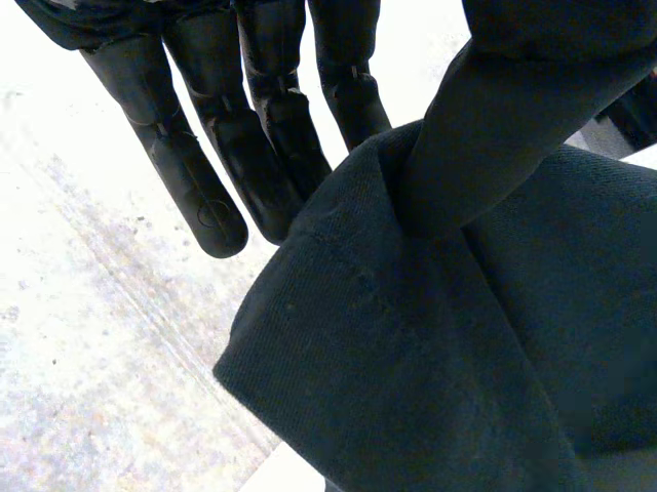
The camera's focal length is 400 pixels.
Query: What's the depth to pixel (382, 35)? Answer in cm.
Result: I'd estimate 109.0 cm.
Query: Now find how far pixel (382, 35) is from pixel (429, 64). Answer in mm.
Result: Just about 168 mm.
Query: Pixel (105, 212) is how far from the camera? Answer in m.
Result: Maybe 0.627 m.
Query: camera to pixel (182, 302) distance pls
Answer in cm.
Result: 64.3 cm, roughly.
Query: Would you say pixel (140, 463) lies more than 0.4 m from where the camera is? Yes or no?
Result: Yes.
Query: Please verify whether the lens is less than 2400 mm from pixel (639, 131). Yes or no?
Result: Yes.
